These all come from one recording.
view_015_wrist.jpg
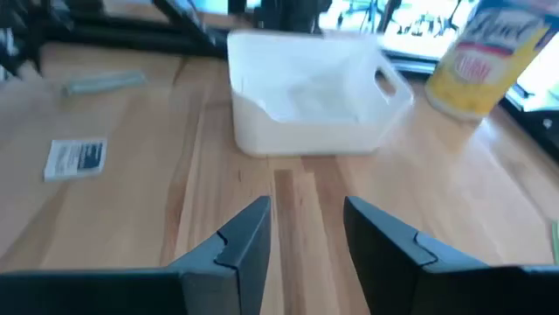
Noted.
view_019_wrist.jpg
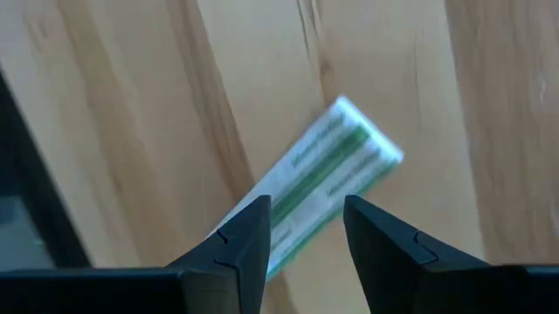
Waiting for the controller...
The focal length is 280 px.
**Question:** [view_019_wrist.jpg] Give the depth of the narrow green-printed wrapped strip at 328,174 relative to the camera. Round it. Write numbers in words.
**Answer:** Twelve centimetres.

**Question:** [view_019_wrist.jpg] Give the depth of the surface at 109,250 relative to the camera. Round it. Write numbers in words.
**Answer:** Fifteen centimetres.

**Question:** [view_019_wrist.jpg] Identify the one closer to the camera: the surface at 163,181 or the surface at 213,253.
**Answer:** The surface at 213,253.

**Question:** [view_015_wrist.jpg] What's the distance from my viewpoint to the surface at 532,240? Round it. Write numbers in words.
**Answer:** Thirty centimetres.

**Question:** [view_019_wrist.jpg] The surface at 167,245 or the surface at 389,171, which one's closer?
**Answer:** The surface at 389,171.

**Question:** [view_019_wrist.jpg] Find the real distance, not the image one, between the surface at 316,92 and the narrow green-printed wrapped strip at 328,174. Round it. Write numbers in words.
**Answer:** Three centimetres.

